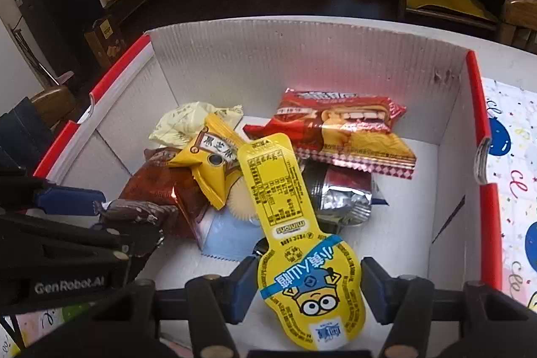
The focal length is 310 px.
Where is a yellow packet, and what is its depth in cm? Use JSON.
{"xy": [211, 156], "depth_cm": 21.8}
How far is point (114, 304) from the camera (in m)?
0.071
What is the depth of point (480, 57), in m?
0.349
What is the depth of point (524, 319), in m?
0.064
